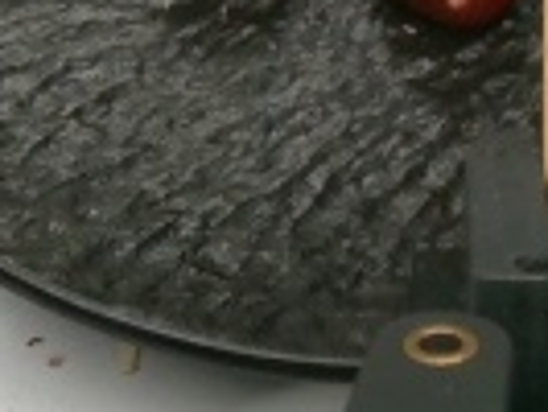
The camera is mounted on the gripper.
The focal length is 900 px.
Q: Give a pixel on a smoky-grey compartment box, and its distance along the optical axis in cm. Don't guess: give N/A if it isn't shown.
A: N/A
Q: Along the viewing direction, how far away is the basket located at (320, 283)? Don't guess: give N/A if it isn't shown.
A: N/A
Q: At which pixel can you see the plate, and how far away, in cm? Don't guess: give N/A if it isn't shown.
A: (96, 154), 14.8 centimeters
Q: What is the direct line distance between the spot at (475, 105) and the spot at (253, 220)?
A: 5.1 centimeters
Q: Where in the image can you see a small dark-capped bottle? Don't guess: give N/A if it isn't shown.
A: N/A
